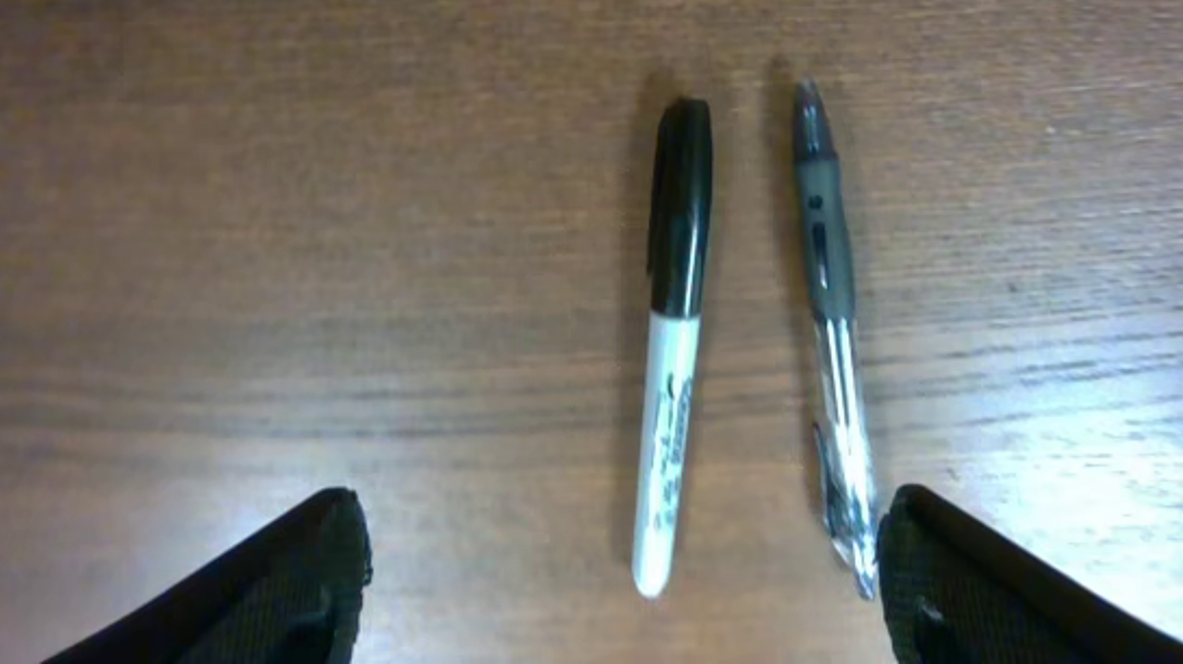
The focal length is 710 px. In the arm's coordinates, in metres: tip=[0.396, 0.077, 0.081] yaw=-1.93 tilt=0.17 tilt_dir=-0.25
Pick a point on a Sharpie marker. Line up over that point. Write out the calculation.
Sharpie marker: at (680, 220)
Going straight down, the gripper lands at: (638, 309)
Error right in the picture ≈ 0.009 m
Error up in the picture ≈ 0.026 m
Picture right, in the arm's axes = (cos(yaw), sin(yaw)) = (cos(-1.93), sin(-1.93)) = (-0.352, -0.936)
Picture up, in the arm's axes = (-sin(yaw), cos(yaw)) = (0.936, -0.352)
Move = error right * picture right + error up * picture up = 0.009 * (-0.352, -0.936) + 0.026 * (0.936, -0.352) = (0.021, -0.018) m
Goal = tip + move = (0.396, 0.077) + (0.021, -0.018) = (0.417, 0.059) m
Length of the move = sqrt(0.021^2 + (-0.018)^2) = 0.028 m
Already lined up (within 0.02 m)? 0.028 >= 0.02, so no
